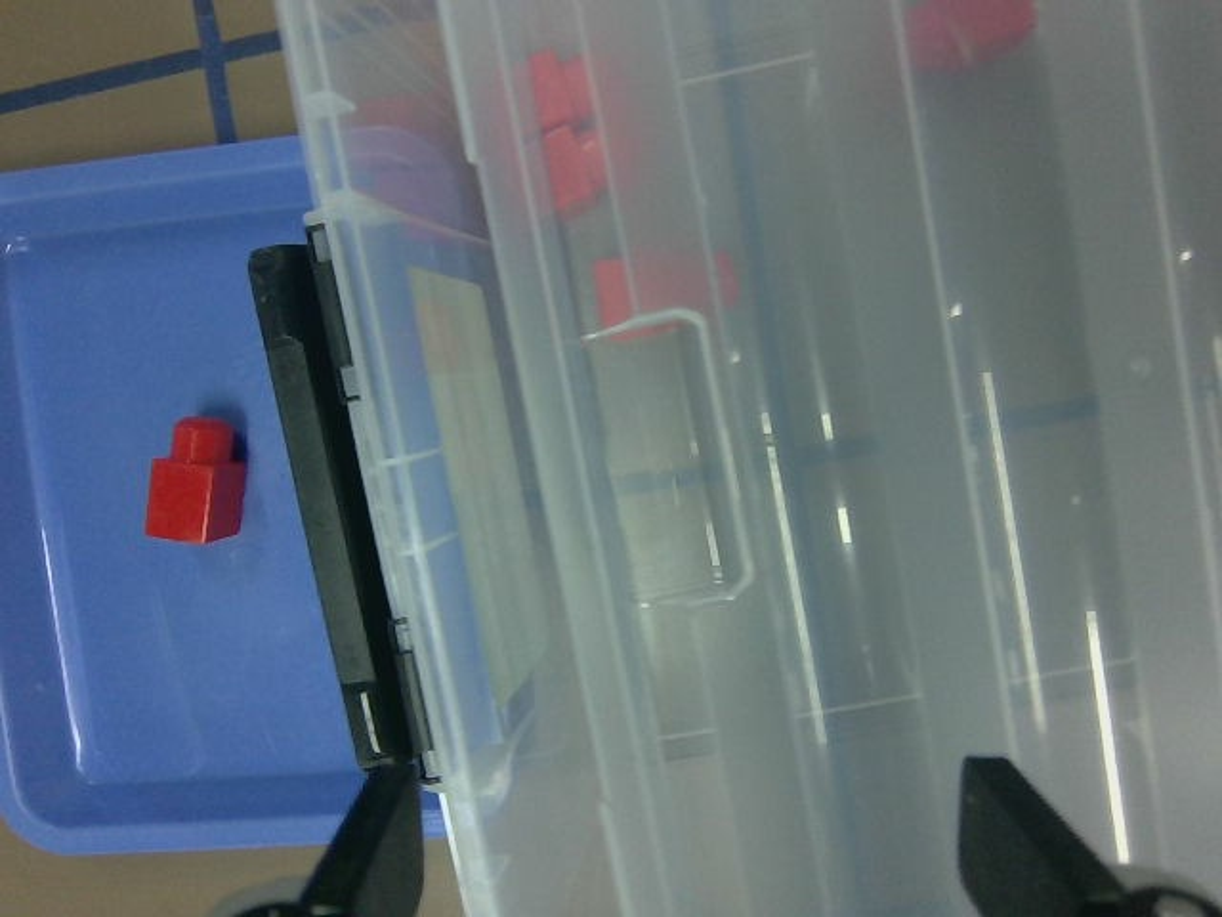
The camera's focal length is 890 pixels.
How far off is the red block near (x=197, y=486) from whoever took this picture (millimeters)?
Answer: 411
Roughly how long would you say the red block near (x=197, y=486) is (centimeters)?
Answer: 5.7
